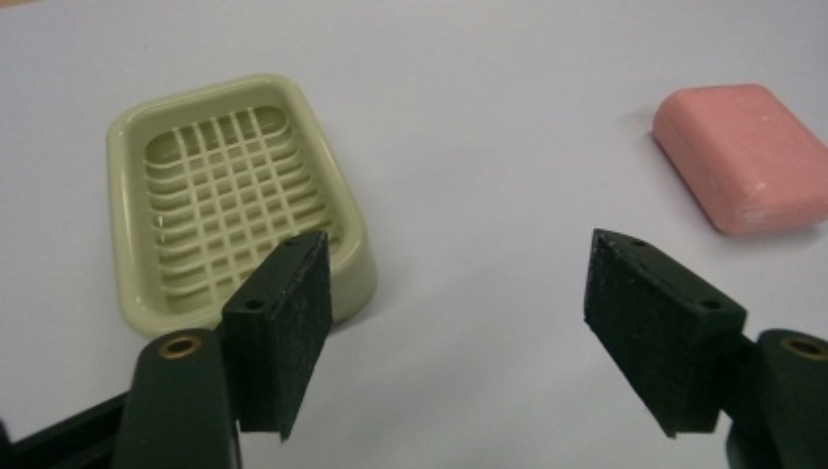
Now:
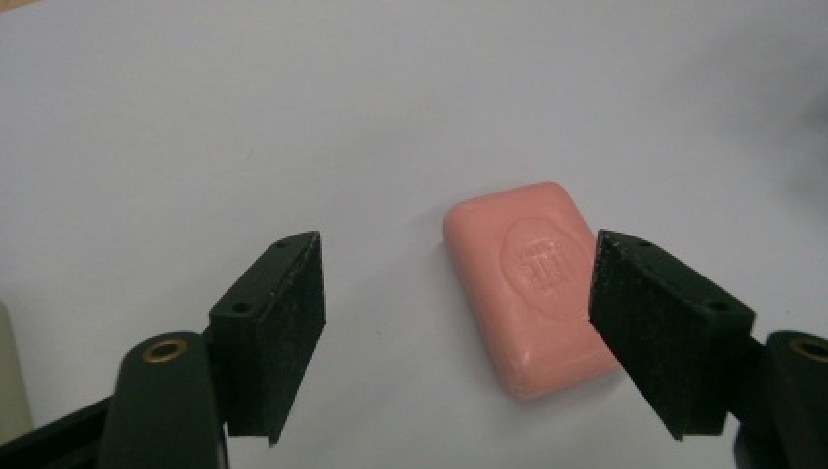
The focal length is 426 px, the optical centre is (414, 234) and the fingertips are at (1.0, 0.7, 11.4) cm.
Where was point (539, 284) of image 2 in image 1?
[762, 141]
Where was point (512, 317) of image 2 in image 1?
[741, 160]
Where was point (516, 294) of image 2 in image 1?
[743, 145]
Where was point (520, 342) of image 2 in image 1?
[750, 173]
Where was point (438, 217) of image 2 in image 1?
[646, 113]
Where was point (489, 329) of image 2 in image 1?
[716, 170]
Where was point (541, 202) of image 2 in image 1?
[751, 95]
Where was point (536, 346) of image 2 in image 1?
[766, 175]
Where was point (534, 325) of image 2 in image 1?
[762, 163]
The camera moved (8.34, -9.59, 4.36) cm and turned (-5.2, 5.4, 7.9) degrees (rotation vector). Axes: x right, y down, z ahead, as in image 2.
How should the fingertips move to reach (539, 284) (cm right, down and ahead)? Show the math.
Same point in image 1: (762, 141)
Lens distortion: small
Without the rotation = (762, 141) rotated by (5.2, -5.4, -7.9) degrees = (691, 64)
Parallax in y = 64 - 284 = -220 px
Pixels from centre = 64 - 234 = -170 px
Depth = (focal length × move down - pixels from centre × move ahead) / parallax = (426 × (-9.59) - (-170) × 4.36) / (-220) = (-4085.34 - (-741.2)) / (-220) = -3344.14 / (-220) = 15.2 cm
Right of the camera = (x - centre x) × depth / focal length = (539 - 414) × 15.2 / 426 = 4.5 cm
Down from the camera = (y - centre y) × depth / focal length = (284 - 234) × 15.2 / 426 = 1.8 cm
From the fingertips = (right, down, depth) - fingertips = (4.5, 1.8, 15.2) - (1.0, 0.7, 11.4) = (3.5, 1.1, 3.8) cm
Would closing now pinch that exact spot? no
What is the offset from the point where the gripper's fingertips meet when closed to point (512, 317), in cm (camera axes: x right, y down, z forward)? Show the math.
Same point in image 1: (741, 160)
Lens distortion: small
Without the rotation = (741, 160) rotated by (5.2, -5.4, -7.9) degrees = (673, 85)
Parallax in y = 85 - 317 = -232 px
Pixels from centre = 85 - 234 = -149 px
Depth = (focal length × move down - pixels from centre × move ahead) / parallax = (426 × (-9.59) - (-149) × 4.36) / (-232) = (-4085.34 - (-649.64)) / (-232) = -3435.7 / (-232) = 14.8 cm
Right of the camera = (x - centre x) × depth / focal length = (512 - 414) × 14.8 / 426 = 3.4 cm
Down from the camera = (y - centre y) × depth / focal length = (317 - 234) × 14.8 / 426 = 2.9 cm
From the fingertips = (right, down, depth) - fingertips = (3.4, 2.9, 14.8) - (1.0, 0.7, 11.4) = (2.4, 2.2, 3.4) cm
Would closing now pinch that exact spot? no
